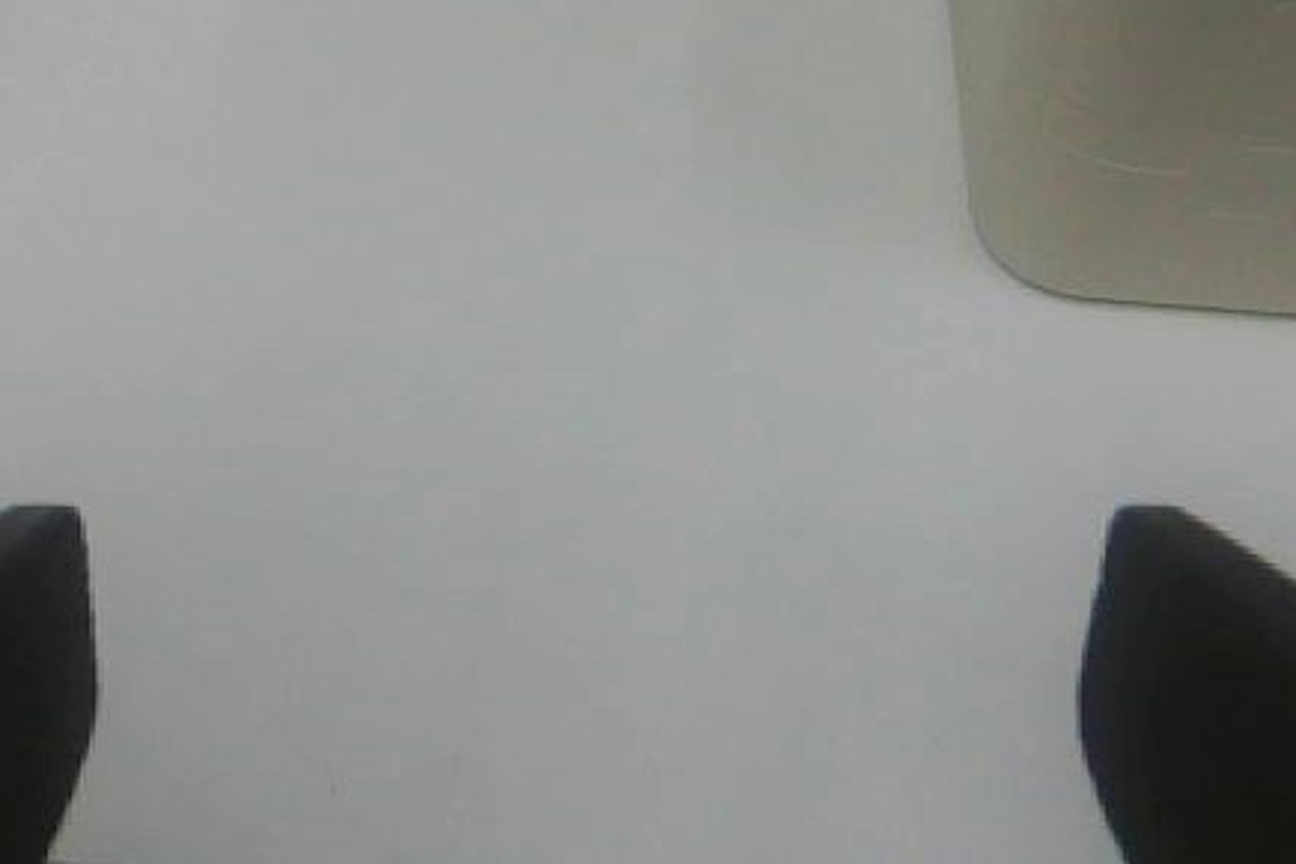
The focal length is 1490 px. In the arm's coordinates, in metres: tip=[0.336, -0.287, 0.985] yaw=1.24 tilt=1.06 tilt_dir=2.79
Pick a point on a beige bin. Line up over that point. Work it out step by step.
Beige bin: pixel (1249, 10)
Where the gripper would land: below the image
Error right in the image ≈ 0.160 m
Error up in the image ≈ 0.204 m
Image right, in the arm's axes = (cos(yaw), sin(yaw)) = (cos(1.24), sin(1.24)) = (0.325, 0.946)
Image up, in the arm's axes = (-sin(yaw), cos(yaw)) = (-0.946, 0.325)
Move = error right × image right + error up × image up = 0.160 × (0.325, 0.946) + 0.204 × (-0.946, 0.325) = (-0.141, 0.218) m
Target = tip + move = (0.336, -0.287) + (-0.141, 0.218) = (0.195, -0.069) m
Distance to move = √((-0.141)² + 0.218²) = 0.260 m
Lined up before the move (within 0.02 m)? 0.260 ≥ 0.02, so no
